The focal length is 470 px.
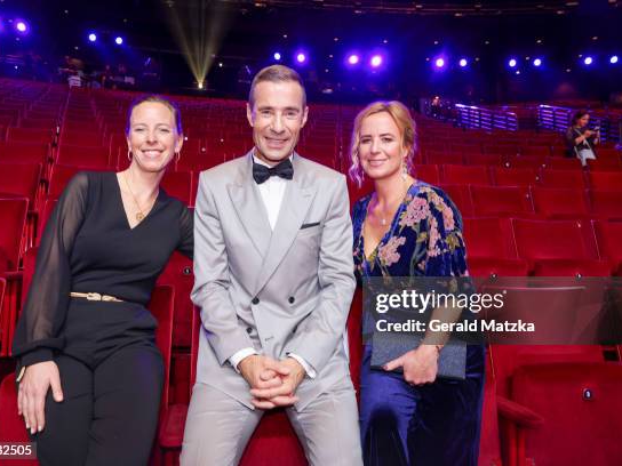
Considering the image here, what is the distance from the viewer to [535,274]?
2.12 m

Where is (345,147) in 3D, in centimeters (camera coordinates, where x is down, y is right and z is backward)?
(-96, 39, -535)

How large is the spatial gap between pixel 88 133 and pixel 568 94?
13.5 metres

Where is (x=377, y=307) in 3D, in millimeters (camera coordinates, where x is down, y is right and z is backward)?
(205, 183, -1303)

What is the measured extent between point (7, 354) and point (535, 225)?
2389mm

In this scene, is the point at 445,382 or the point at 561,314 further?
the point at 561,314

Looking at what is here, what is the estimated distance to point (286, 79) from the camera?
119cm

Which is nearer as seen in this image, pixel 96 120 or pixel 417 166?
pixel 417 166

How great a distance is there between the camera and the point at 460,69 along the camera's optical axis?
44.7ft

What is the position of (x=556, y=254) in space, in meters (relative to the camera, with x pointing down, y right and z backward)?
(0.10, 1.20, -2.35)

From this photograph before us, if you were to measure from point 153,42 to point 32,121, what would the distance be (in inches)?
365

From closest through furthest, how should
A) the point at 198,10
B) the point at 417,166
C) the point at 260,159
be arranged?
the point at 260,159
the point at 417,166
the point at 198,10

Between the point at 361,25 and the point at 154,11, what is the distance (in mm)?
5122

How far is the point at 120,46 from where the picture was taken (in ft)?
42.3

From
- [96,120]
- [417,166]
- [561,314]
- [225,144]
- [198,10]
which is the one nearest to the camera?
[561,314]

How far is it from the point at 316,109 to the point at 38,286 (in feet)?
28.4

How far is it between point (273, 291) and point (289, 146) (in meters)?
0.38

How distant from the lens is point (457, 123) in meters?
9.93

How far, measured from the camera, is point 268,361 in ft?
3.55

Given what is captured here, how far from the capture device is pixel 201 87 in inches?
525

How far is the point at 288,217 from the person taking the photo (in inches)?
47.4

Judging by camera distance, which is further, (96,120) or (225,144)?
(96,120)

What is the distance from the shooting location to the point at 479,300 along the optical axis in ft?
4.55
